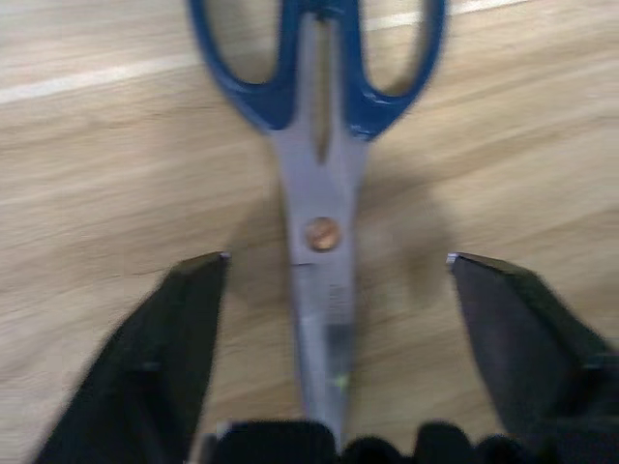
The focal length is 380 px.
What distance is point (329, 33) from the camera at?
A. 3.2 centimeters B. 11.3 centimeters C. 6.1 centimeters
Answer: B. 11.3 centimeters
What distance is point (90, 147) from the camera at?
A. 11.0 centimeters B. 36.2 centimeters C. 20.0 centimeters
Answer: A. 11.0 centimeters
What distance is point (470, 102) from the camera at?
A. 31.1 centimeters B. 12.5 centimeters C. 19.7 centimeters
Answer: B. 12.5 centimeters
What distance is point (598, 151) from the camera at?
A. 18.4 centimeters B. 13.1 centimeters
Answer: B. 13.1 centimeters
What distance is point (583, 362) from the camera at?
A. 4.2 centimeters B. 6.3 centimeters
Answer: B. 6.3 centimeters
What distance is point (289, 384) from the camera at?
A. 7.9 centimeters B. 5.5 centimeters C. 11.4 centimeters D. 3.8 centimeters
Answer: C. 11.4 centimeters
